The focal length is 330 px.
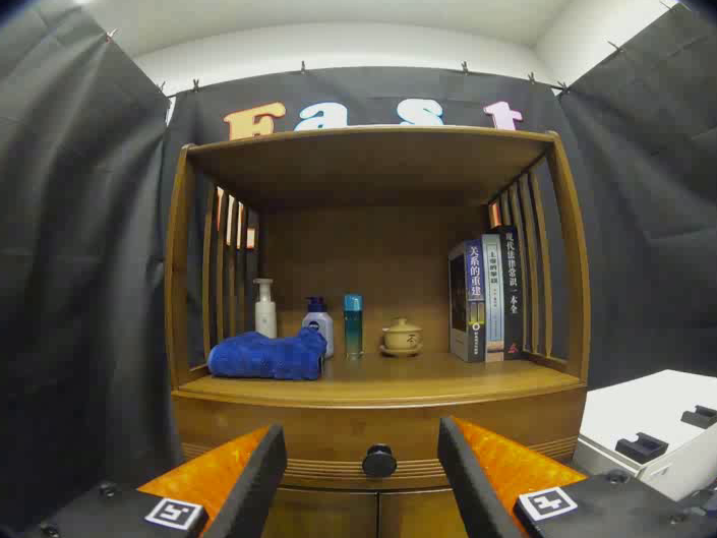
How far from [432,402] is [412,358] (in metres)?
0.285

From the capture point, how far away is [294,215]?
2.730ft

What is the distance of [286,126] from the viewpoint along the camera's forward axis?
4.351ft

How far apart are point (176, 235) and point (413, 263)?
0.542 m

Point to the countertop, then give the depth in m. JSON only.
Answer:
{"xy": [401, 378], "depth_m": 0.493}

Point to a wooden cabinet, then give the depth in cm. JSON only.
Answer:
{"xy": [379, 523], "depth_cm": 33.7}

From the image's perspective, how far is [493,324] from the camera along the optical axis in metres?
0.581

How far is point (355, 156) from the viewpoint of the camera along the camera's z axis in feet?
1.763

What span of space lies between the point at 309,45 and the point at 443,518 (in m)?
2.180

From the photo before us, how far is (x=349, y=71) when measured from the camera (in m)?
1.375

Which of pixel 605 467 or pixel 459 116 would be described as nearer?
pixel 605 467

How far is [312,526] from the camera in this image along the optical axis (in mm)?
342

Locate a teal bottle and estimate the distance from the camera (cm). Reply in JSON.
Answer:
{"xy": [353, 324], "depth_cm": 70.6}

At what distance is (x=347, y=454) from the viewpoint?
365mm

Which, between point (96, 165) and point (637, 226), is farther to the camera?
point (637, 226)

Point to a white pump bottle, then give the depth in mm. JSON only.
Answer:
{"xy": [265, 307], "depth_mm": 709}

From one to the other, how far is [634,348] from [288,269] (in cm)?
144.7

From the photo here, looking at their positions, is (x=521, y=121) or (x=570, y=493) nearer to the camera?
(x=570, y=493)

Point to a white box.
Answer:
[666, 426]

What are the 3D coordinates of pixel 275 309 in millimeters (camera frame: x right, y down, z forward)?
(-188, 103, 728)

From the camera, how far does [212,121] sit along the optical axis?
1339 mm

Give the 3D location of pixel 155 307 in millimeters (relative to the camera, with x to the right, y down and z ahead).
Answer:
(-811, 161, 1143)

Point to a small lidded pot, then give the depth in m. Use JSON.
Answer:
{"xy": [401, 336], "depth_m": 0.687}
